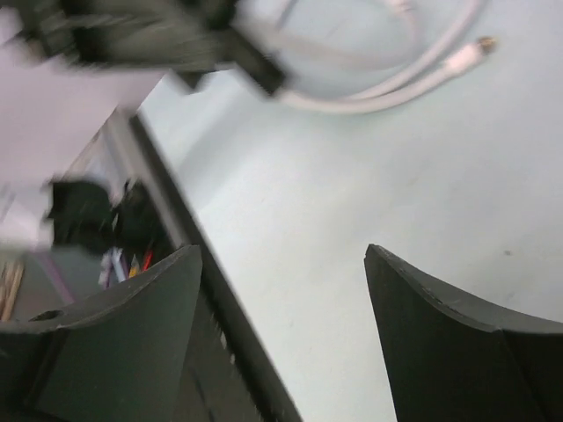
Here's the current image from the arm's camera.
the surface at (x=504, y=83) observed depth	32 cm
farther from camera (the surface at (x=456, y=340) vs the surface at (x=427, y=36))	the surface at (x=427, y=36)
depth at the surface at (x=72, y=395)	6 cm
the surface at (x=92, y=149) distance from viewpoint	68 cm
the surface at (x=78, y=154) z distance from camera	69 cm
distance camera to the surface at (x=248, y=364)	38 cm
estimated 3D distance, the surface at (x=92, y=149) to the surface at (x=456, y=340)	75 cm
